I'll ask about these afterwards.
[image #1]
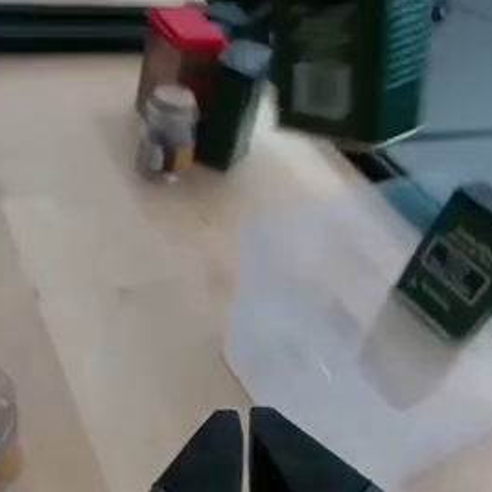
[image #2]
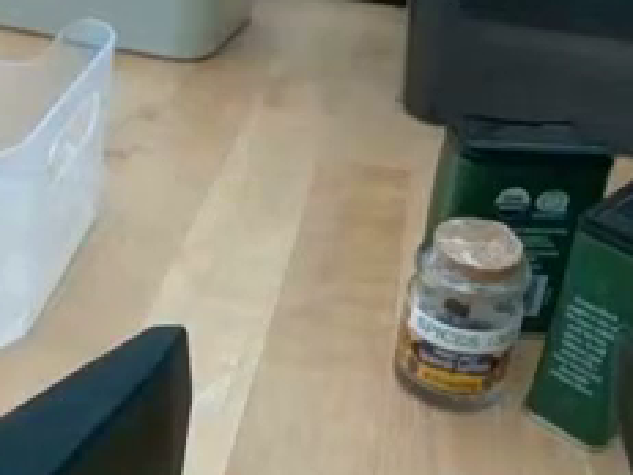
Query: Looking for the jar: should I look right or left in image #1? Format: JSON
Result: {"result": "left"}
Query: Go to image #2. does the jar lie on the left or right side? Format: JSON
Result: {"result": "right"}
